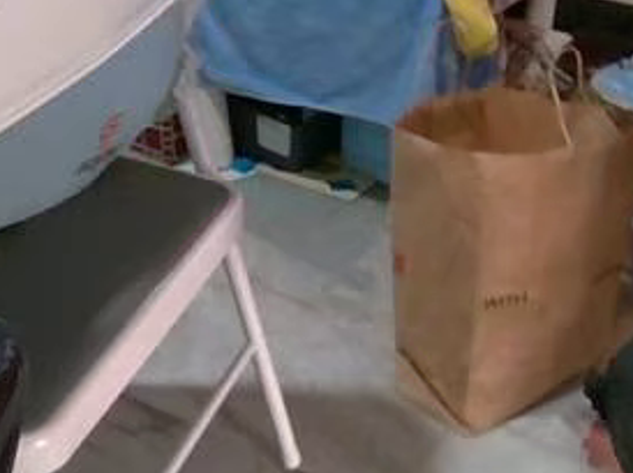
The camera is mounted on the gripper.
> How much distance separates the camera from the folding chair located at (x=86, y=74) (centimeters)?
approximately 61.8cm
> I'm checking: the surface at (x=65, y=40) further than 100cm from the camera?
no
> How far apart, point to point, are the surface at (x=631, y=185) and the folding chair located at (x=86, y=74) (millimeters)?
approximately 709mm
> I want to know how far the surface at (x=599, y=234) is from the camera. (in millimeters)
approximately 1124mm
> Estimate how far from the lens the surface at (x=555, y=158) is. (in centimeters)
approximately 104.1cm
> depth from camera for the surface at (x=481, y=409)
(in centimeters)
approximately 117.7cm
